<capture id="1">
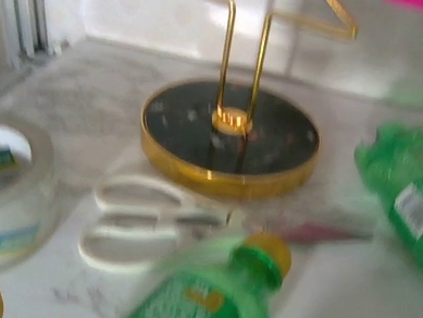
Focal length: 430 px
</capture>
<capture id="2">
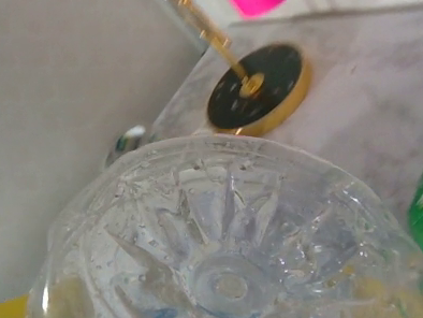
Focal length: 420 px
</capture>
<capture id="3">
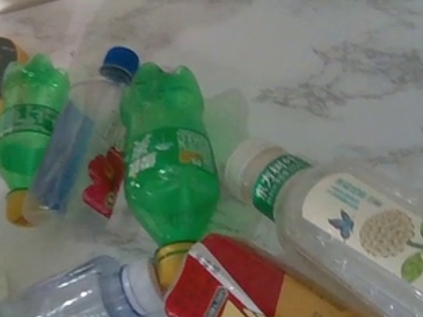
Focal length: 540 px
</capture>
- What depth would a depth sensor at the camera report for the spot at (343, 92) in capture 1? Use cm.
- 48.6 cm.
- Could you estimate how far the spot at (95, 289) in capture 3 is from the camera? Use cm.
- 31.1 cm.
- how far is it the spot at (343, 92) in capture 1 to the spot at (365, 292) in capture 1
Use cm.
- 27.7 cm.
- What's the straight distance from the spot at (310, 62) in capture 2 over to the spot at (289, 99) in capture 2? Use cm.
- 7.6 cm.
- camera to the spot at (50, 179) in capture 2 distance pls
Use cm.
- 70.4 cm.
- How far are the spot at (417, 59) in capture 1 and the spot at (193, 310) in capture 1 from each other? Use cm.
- 39.4 cm.
